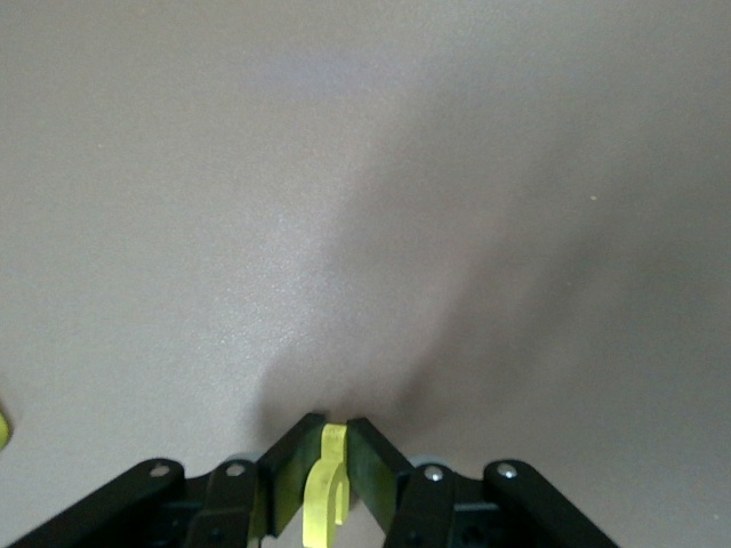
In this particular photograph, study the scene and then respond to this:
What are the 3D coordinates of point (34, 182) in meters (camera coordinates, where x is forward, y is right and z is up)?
(0.163, -0.124, 0.035)

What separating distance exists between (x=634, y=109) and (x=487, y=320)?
3.26 inches

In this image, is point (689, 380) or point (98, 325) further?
point (98, 325)

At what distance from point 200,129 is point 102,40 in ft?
0.163

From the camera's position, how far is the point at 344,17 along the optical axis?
0.149 metres

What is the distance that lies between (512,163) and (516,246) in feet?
0.089

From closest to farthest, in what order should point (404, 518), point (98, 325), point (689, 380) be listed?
point (404, 518), point (689, 380), point (98, 325)

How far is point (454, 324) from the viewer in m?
0.150

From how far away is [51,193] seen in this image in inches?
6.41

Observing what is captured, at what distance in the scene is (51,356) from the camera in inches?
6.49

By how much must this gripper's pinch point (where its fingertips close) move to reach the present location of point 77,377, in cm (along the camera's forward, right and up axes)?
(0.0, -9.8, 2.2)

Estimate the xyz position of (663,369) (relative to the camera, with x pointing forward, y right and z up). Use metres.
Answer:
(0.143, 0.096, -0.031)

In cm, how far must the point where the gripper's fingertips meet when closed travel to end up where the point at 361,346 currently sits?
3.8

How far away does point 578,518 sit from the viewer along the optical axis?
0.291 ft

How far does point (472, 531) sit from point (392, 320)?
0.070 metres

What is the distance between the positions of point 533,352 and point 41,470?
0.187 metres

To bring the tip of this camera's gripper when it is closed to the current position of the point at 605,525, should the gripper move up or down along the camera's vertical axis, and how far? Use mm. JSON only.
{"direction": "down", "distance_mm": 24}

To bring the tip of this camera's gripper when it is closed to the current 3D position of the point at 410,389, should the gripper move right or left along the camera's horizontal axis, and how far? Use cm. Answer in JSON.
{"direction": "right", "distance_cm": 2.5}

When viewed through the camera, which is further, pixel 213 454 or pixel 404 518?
pixel 213 454

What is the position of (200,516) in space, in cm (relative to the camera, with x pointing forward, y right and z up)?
(9.2, -3.5, -5.1)

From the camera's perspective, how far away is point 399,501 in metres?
0.106

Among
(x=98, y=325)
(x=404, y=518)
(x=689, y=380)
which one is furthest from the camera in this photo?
(x=98, y=325)

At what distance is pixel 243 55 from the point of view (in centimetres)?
15.3

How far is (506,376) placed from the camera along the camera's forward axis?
149 millimetres

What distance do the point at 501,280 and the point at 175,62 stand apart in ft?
0.452

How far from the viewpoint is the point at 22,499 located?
16.8cm

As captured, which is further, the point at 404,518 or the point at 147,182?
the point at 147,182
